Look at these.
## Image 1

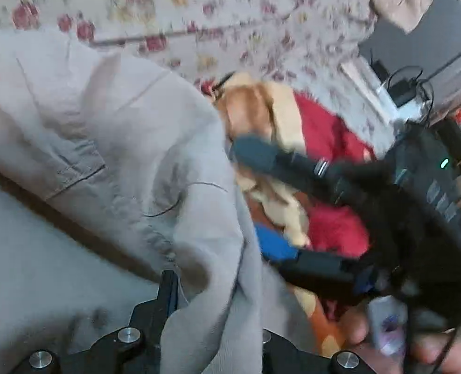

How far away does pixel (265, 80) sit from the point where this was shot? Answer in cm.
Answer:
41.1 cm
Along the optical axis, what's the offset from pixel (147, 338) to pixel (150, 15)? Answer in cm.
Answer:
18.7 cm
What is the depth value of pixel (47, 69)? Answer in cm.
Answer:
11.4 cm
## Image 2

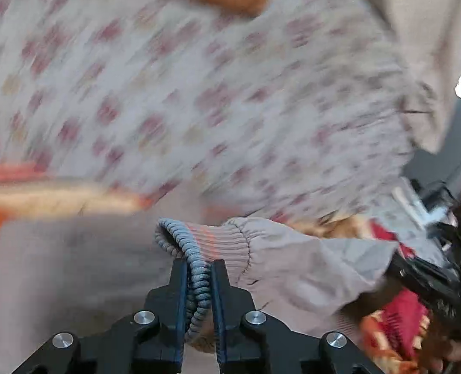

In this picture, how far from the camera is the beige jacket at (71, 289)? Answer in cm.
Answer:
17.9 cm
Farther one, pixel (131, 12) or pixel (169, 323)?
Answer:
Pixel (131, 12)
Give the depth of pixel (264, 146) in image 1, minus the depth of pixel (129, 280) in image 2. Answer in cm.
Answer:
-9.5 cm
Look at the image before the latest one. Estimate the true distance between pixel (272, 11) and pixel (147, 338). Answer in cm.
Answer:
42.4 cm
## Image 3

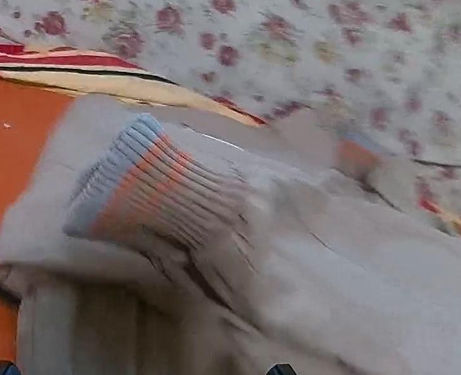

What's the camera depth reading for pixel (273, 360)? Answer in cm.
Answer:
15.3 cm
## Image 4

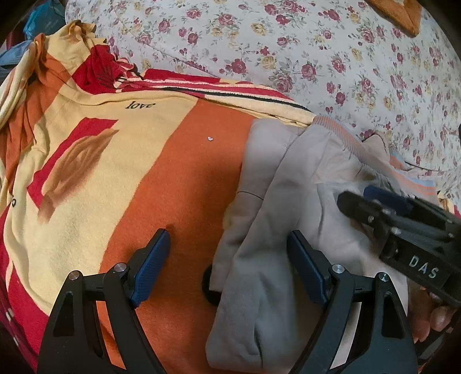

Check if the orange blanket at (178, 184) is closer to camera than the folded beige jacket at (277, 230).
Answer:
No
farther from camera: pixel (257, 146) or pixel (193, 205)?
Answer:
Pixel (257, 146)
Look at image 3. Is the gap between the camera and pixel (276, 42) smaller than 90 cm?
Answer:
Yes
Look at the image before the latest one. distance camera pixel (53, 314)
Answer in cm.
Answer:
13.0 cm
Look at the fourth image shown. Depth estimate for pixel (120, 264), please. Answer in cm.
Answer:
7.0 cm
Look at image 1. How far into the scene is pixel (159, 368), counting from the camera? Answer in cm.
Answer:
6.6 cm
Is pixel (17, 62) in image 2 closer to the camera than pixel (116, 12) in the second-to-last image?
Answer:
Yes
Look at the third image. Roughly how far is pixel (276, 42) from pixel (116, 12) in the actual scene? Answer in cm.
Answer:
15.9 cm
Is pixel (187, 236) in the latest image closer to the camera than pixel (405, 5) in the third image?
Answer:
Yes
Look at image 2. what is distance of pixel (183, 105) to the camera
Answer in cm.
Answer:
34.4 cm
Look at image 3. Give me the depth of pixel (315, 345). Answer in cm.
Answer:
16.1 cm
